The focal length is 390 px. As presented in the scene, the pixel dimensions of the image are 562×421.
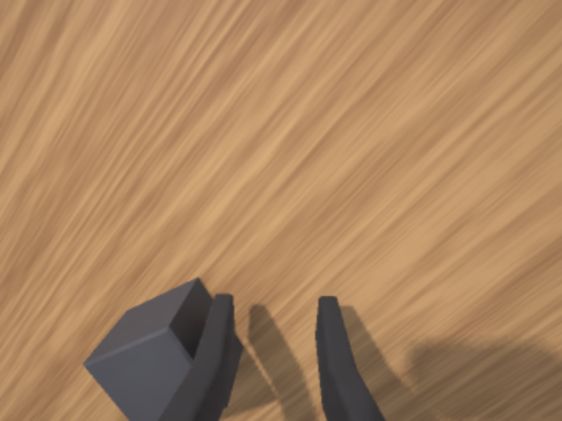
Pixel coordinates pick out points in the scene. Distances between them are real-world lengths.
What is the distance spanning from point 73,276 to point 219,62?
0.100 metres

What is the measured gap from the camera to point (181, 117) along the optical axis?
131 mm

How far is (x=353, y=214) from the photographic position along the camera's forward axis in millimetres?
136

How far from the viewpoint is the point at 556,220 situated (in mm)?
132

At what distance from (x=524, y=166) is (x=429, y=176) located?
2.9cm

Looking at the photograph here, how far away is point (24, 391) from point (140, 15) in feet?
0.565

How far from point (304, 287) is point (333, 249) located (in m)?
0.019

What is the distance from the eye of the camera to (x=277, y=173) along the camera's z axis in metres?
0.134

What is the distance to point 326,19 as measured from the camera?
4.72 inches

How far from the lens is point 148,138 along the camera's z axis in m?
0.134

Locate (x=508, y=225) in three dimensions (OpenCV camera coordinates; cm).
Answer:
(7.7, 0.6, 13.3)

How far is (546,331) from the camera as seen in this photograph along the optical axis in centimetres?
14.4

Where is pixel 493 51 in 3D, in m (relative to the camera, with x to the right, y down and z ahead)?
(0.061, -0.045, 0.119)

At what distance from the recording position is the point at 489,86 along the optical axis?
0.399 feet
